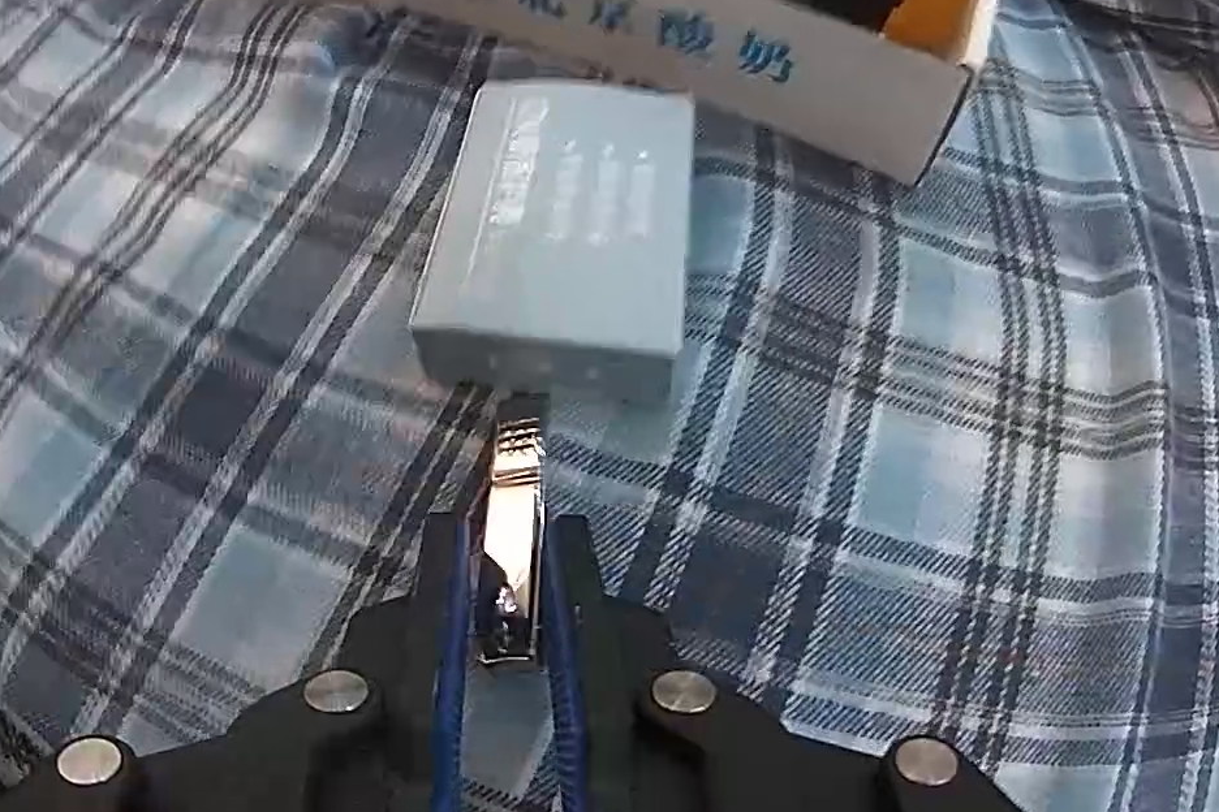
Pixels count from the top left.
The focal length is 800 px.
Input: What's farther from the viewpoint: the grey box at (561, 245) or the plaid cloth at (43, 271)?
A: the plaid cloth B: the grey box
Output: A
Input: Width of the grey box at (561, 245) please.
A: 7.8 centimeters B: 13.2 centimeters C: 4.7 centimeters
Output: C
